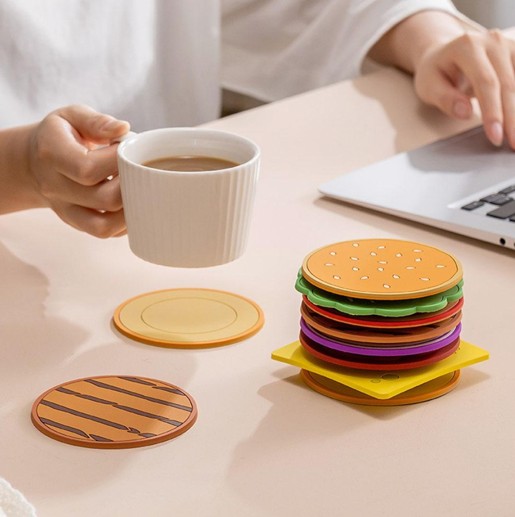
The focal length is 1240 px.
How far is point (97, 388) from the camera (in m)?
0.777
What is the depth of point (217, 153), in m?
0.855
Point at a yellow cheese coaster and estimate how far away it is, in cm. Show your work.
Pixel: (380, 378)
Opposite edges: (272, 358), (487, 358)
Size in the image = 487 - 272 = 215 px
Physical size ≈ 13.4 cm
Depth = focal length × physical size / size in the image = 1240 × 13.4 / 215 = 77.3 cm
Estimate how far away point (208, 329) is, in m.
0.856
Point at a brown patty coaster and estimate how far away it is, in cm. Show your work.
Pixel: (113, 412)
Opposite edges: (31, 415), (195, 411)
Size in the image = √((195 - 31)² + (415 - 411)²) = 164 px
Physical size ≈ 10.0 cm
Depth = focal length × physical size / size in the image = 1240 × 10.0 / 164 = 75.6 cm
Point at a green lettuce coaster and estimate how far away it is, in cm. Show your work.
Pixel: (377, 305)
Opposite edges: (295, 288), (458, 299)
Size in the image = √((458 - 295)² + (299 - 288)²) = 163 px
Physical size ≈ 10.0 cm
Depth = focal length × physical size / size in the image = 1240 × 10.0 / 163 = 76.1 cm
